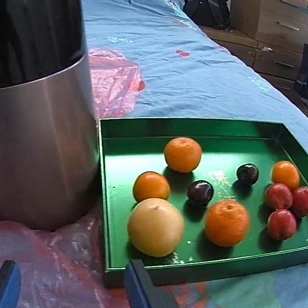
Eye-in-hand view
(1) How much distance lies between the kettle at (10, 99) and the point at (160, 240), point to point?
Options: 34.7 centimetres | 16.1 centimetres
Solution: 16.1 centimetres
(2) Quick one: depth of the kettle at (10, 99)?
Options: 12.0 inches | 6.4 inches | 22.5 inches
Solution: 6.4 inches
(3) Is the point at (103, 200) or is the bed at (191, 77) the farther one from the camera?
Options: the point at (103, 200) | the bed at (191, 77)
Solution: the bed at (191, 77)
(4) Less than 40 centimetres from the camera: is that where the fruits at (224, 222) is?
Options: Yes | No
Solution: Yes
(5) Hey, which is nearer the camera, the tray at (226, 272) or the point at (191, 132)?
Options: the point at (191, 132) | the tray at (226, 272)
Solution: the tray at (226, 272)
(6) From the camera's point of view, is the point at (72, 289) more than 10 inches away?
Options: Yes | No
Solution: No
